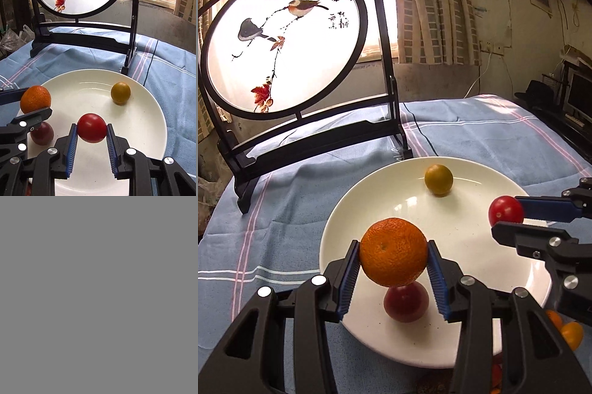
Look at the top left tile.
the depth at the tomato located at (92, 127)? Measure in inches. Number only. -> 4.4
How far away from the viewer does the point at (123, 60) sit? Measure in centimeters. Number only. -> 36.5
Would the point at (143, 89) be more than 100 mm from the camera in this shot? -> Yes
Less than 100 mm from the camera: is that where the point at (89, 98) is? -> No
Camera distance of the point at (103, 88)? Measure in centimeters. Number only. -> 27.0
